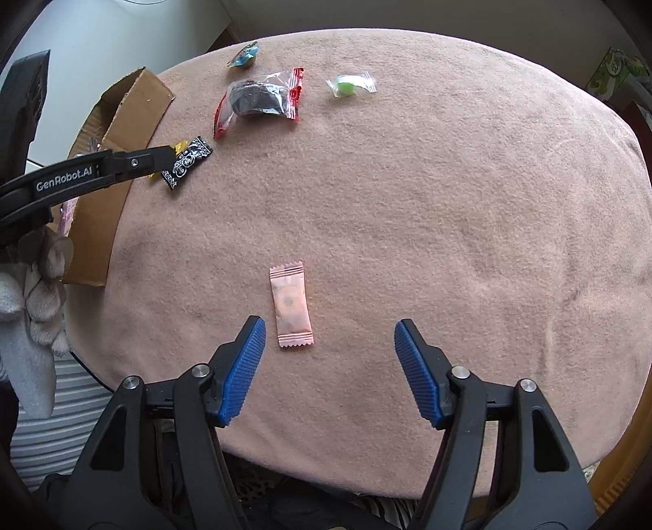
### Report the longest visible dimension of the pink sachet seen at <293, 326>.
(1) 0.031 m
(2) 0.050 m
(2)

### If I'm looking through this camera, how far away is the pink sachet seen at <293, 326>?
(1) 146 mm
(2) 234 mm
(1)

